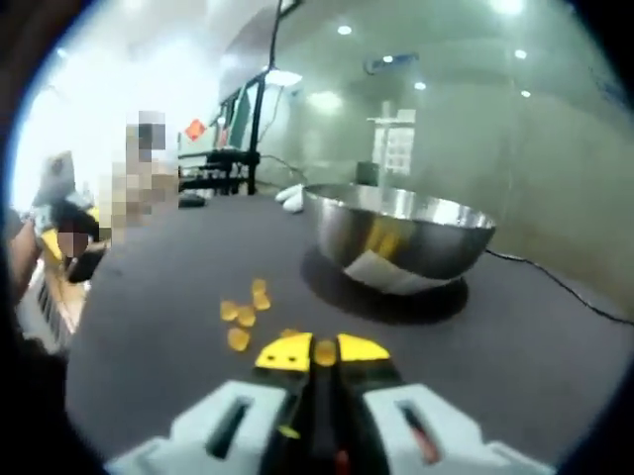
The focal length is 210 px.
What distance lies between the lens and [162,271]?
186 millimetres

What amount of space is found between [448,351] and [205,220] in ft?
1.48

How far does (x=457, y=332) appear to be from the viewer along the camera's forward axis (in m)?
0.14

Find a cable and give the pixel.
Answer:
[560,283]

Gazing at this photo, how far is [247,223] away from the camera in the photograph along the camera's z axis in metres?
0.39

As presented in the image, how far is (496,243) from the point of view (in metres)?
0.38

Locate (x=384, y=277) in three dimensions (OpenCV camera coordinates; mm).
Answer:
(42, 27, 144)

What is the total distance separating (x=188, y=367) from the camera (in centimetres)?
9.2

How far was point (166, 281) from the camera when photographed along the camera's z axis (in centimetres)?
17.1

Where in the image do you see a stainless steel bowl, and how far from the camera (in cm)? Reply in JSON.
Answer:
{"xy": [401, 233], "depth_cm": 11.7}

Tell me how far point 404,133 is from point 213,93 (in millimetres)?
3533

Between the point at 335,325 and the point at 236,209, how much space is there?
43.4 cm

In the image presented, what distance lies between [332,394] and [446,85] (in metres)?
0.68

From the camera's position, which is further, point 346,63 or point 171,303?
point 346,63

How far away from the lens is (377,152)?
2.112 feet

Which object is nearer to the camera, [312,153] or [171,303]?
[171,303]

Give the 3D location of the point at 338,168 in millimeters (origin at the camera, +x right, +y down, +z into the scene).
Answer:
(48, -292, 816)

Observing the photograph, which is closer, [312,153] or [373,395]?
[373,395]

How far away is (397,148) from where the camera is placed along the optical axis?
0.58 m
